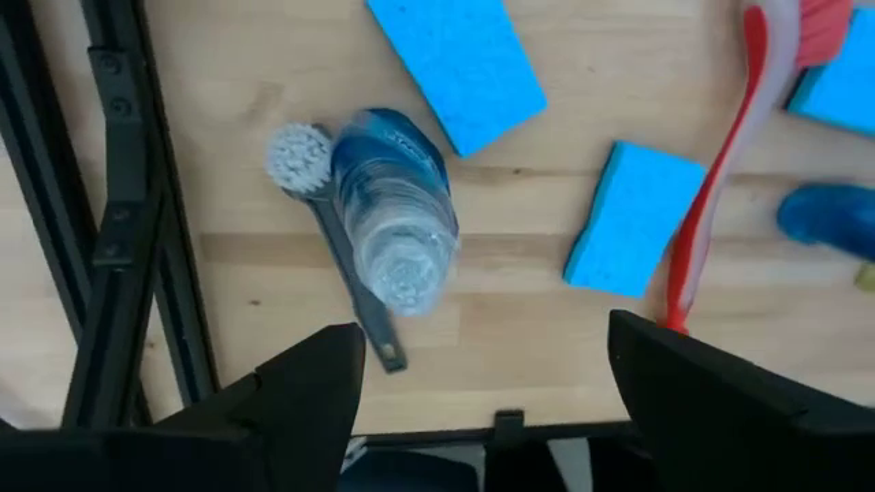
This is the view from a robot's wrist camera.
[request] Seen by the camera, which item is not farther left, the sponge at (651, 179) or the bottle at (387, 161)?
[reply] the sponge
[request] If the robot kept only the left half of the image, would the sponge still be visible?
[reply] no
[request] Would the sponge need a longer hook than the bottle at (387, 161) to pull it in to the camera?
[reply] yes
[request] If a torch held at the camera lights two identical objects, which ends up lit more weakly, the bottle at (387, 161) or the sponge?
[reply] the sponge
